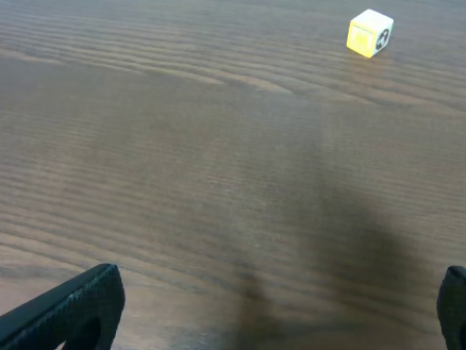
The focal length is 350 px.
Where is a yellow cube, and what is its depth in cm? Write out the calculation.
Location: (371, 26)
Endpoints: (360, 53), (377, 13)
Span in pixels = sqrt((377 - 360)**2 + (53 - 13)**2) = 43 px
Physical span ~ 4.0 cm
Depth = focal length * physical span / span in pixels = 350 * 4.0 / 43 = 32.6 cm
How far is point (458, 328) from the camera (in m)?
0.086
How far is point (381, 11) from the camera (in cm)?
39.7
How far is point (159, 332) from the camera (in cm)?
18.8
